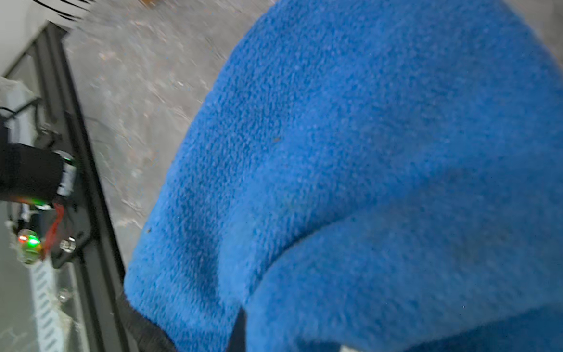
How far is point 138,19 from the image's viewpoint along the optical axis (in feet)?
1.41

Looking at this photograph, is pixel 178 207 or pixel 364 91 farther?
pixel 178 207

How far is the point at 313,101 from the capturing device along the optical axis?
9.0 cm

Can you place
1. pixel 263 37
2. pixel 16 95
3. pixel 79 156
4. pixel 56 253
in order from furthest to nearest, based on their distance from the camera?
pixel 16 95 > pixel 79 156 > pixel 56 253 > pixel 263 37

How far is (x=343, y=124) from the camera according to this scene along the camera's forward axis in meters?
0.08

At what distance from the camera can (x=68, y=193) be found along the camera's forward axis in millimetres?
399

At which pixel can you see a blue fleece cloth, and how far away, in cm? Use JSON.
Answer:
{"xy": [396, 153], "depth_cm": 7.9}

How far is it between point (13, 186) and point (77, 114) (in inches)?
5.26

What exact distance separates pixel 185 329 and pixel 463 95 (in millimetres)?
111

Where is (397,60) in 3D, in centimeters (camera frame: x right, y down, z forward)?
(2.8, -2.6, 7.6)

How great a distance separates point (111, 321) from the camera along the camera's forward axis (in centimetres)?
34.1

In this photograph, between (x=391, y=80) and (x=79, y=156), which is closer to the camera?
(x=391, y=80)

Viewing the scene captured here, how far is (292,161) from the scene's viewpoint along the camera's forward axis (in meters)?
0.09

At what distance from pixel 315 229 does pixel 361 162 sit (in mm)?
19

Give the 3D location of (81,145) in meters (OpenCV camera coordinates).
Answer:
(-0.269, -0.040, 0.425)

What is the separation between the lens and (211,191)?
0.365 ft

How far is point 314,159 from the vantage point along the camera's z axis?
85mm
